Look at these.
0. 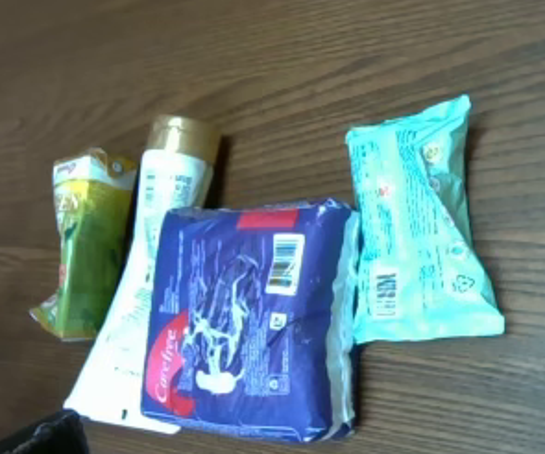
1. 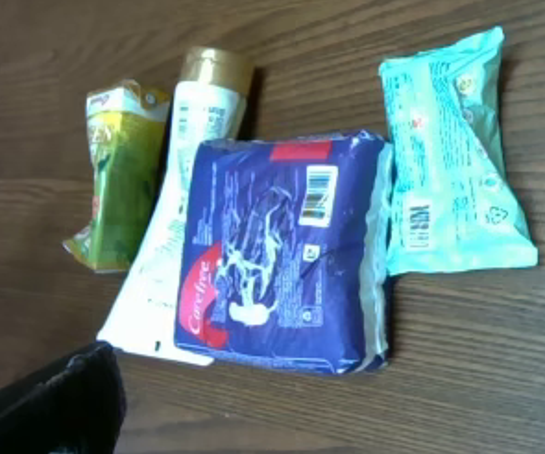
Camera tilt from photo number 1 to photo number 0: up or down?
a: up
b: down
a: up
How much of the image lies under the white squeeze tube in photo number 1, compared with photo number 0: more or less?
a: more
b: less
a: more
